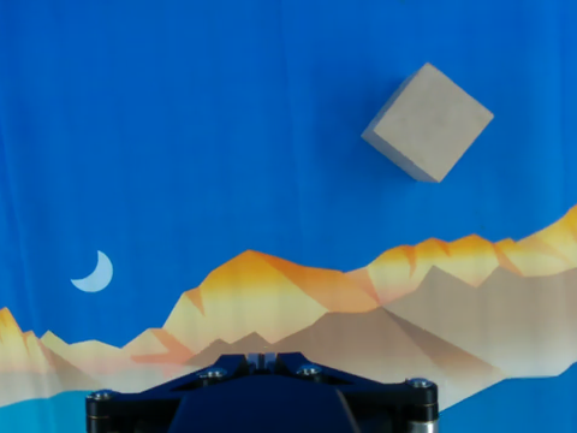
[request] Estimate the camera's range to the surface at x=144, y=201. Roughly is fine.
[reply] 44 cm
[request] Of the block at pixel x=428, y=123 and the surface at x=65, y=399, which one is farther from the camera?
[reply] the surface at x=65, y=399
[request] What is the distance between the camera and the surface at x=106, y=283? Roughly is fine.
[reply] 45 cm
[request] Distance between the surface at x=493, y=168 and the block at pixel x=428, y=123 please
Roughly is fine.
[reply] 10 cm
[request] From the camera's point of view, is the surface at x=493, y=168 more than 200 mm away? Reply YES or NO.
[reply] YES
